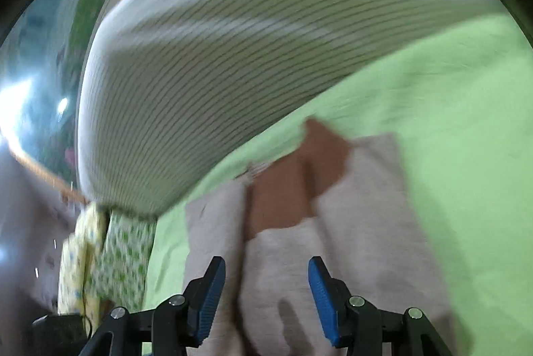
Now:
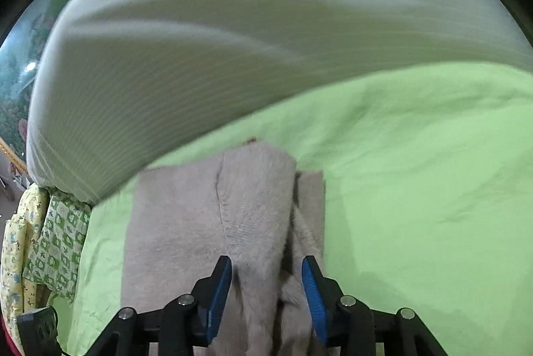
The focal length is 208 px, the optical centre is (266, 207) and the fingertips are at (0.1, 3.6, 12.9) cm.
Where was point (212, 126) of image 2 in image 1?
[283, 112]
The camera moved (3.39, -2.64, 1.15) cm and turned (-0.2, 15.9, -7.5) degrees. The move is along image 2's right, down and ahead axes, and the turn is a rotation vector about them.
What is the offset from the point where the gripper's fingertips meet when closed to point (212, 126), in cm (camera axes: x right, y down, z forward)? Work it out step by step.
Match in image 1: (283, 112)
Lens distortion: too large to triangulate
Estimated depth ≈ 28.7 cm
Right of the camera ≈ -8.1 cm
Down from the camera ≈ -12.0 cm
From the fingertips = (right, down, depth) - fingertips = (-8.1, -12.0, 28.7) - (0.1, 3.6, 12.9) = (-8.2, -15.6, 15.8) cm
Between the fingers? no
